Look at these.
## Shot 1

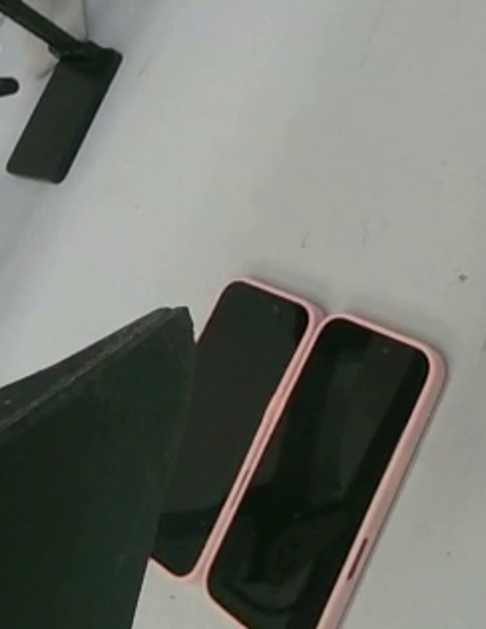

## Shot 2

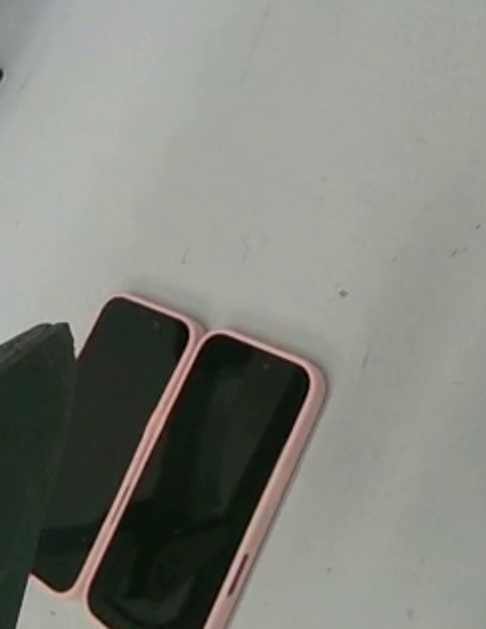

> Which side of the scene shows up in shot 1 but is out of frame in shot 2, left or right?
left
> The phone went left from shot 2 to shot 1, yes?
no
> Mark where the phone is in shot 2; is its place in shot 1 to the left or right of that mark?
right
